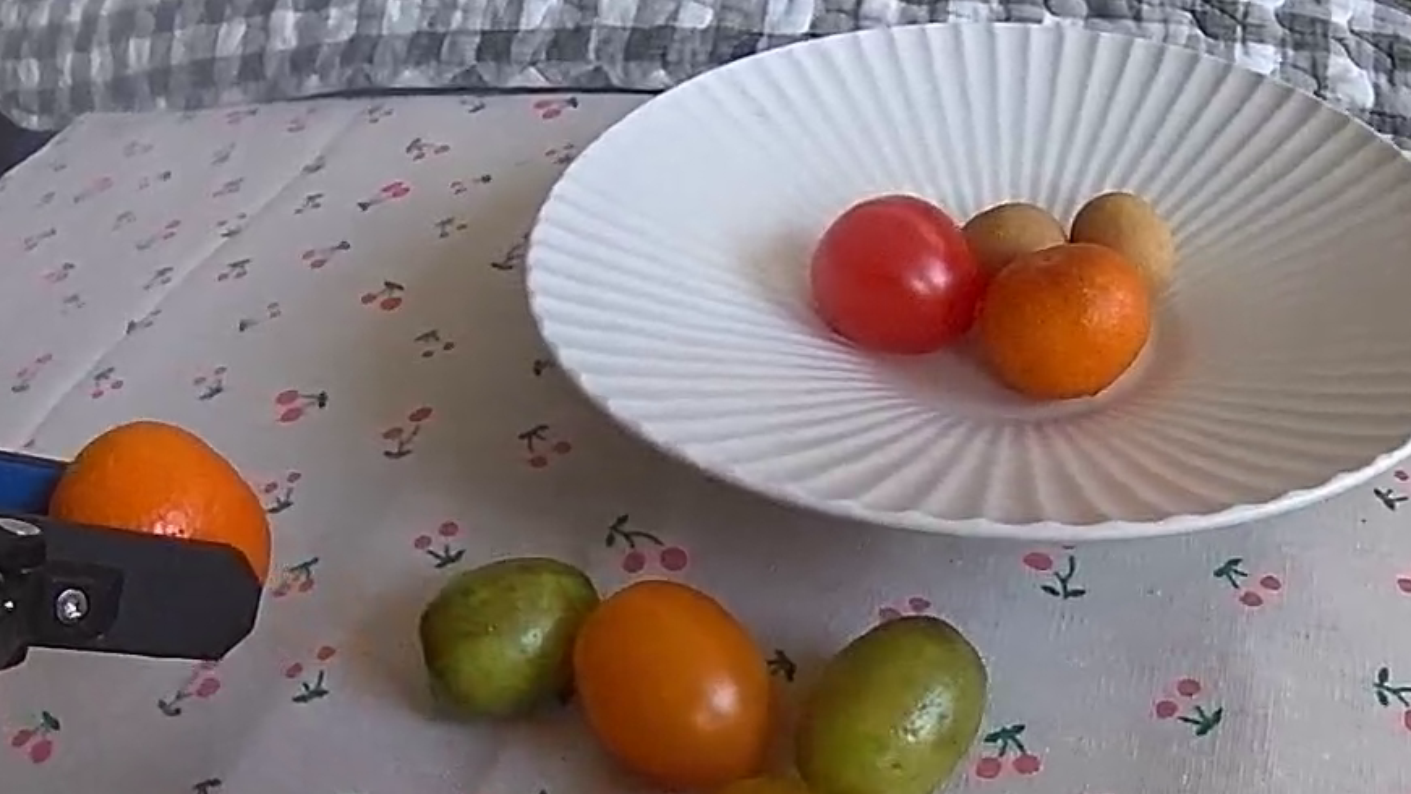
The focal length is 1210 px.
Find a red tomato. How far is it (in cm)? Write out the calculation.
Position in the image: (891, 276)
Edges: (810, 275), (980, 275)
Apparent size = 980 - 810 = 170 px
Actual size ~ 3.8 cm
Distance from the camera = focal length * actual size / apparent size = 1210 * 3.8 / 170 = 27.0 cm
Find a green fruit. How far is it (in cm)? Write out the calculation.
Position in the image: (891, 723)
Edges: (826, 665), (958, 764)
Apparent size = sqrt((958 - 826)**2 + (764 - 665)**2) = 165 px
Actual size ~ 2.7 cm
Distance from the camera = focal length * actual size / apparent size = 1210 * 2.7 / 165 = 19.8 cm
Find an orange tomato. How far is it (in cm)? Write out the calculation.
Position in the image: (666, 671)
Edges: (672, 582), (672, 786)
Apparent size = 786 - 582 = 204 px
Actual size ~ 3.4 cm
Distance from the camera = focal length * actual size / apparent size = 1210 * 3.4 / 204 = 20.2 cm
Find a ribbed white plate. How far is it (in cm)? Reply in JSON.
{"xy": [1322, 320], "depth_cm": 24.4}
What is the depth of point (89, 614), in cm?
14.9
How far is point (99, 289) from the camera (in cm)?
36.2
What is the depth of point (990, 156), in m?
0.32
